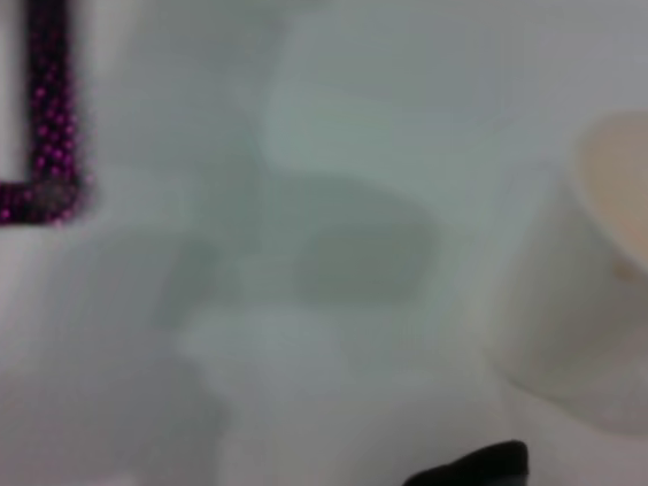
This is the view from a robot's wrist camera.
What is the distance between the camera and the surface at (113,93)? 30.3cm.
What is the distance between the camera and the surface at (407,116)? 34.7cm.
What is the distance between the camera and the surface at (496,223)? 32.2cm.
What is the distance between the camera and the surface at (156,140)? 29.5cm.
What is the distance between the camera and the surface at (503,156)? 34.9cm.
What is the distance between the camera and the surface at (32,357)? 23.0cm.
